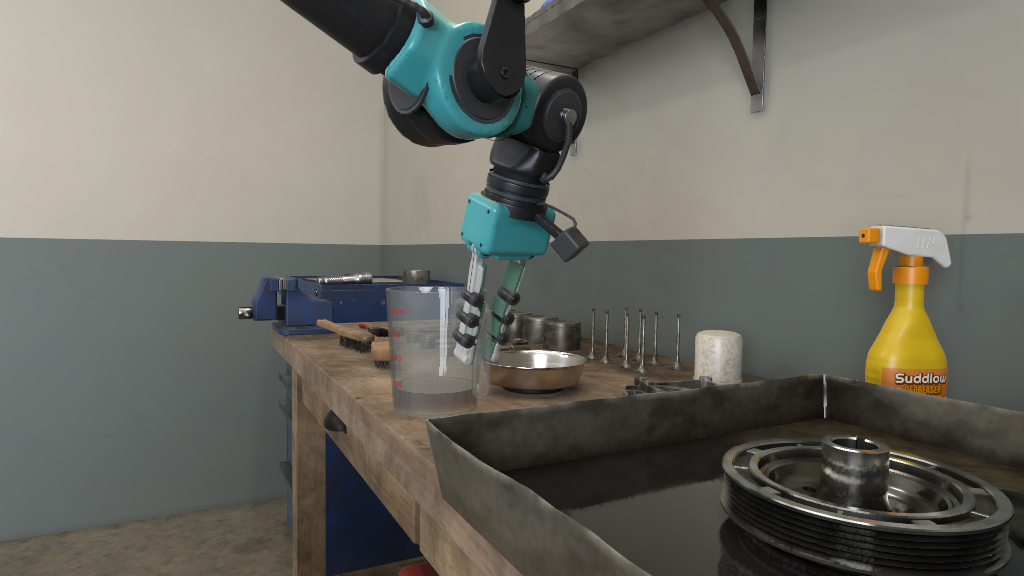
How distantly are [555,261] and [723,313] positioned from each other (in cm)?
55.3

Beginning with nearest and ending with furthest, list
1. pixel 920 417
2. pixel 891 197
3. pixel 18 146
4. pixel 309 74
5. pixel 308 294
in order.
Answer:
pixel 920 417 → pixel 891 197 → pixel 308 294 → pixel 18 146 → pixel 309 74

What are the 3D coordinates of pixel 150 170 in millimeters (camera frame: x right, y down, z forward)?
(-1398, -454, 2424)

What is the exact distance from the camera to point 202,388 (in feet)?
8.368

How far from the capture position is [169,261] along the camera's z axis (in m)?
2.471

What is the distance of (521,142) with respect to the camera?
0.603m

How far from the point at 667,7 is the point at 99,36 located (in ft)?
7.318

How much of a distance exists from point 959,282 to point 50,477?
2839mm

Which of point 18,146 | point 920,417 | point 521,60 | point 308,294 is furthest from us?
point 18,146

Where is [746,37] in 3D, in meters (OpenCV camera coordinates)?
(0.381, -0.407, 1.019)

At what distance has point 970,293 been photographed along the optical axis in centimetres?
73.4

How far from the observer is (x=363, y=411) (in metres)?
0.769

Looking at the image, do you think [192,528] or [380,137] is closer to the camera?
[192,528]

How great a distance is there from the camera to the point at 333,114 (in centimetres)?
273.1

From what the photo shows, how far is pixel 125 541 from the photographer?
7.503 ft

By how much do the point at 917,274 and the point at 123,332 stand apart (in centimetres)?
260.6

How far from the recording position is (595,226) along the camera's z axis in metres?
1.398

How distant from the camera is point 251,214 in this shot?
260.0 cm

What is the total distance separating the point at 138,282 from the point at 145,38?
36.72 inches

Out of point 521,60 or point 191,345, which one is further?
point 191,345

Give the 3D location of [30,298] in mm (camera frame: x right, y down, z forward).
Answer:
(-1745, 38, 2272)

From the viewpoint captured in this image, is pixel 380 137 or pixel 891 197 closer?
pixel 891 197

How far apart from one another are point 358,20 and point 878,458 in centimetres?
45.1
